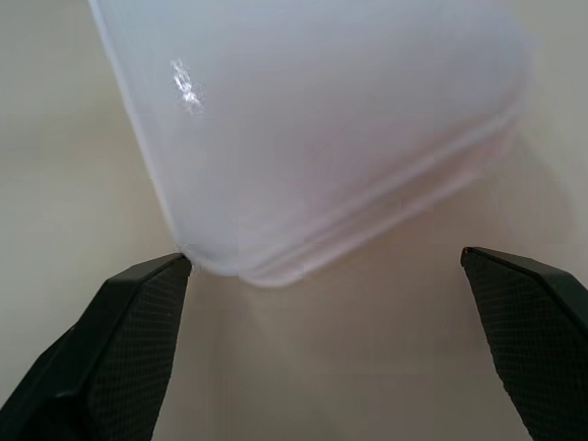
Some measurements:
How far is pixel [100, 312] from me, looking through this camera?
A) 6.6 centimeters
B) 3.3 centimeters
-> A
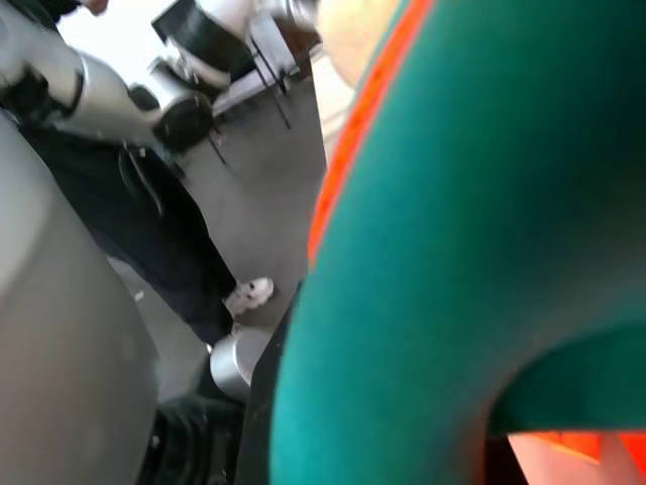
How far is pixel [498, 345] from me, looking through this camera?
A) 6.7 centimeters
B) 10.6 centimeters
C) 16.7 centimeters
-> A
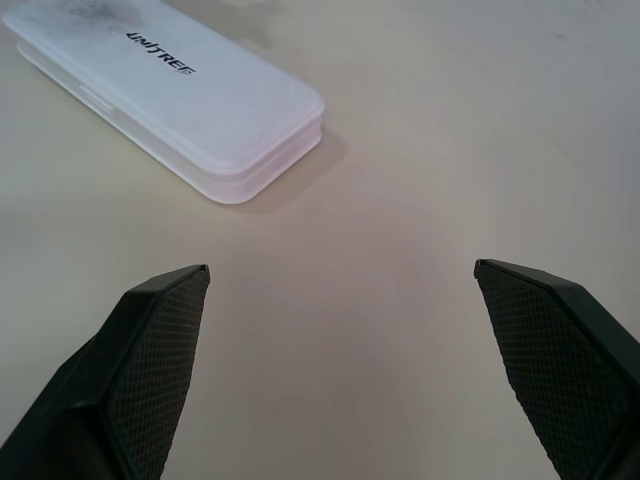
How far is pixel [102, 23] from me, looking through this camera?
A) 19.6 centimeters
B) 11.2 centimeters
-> A
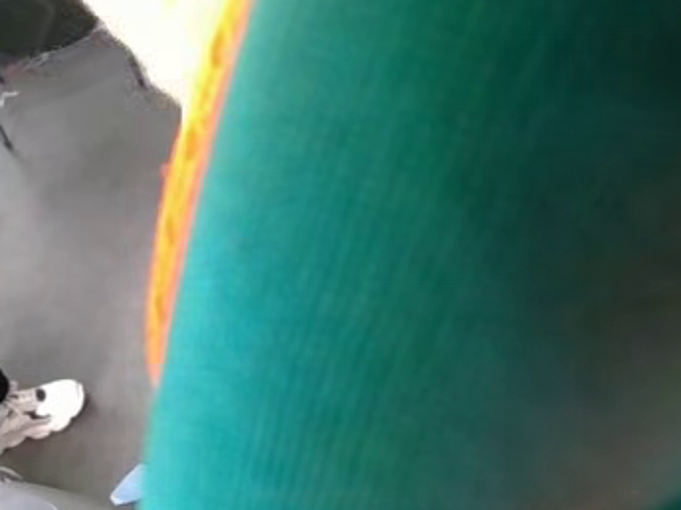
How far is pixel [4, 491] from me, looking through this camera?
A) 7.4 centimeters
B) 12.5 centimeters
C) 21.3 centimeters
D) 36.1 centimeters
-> D
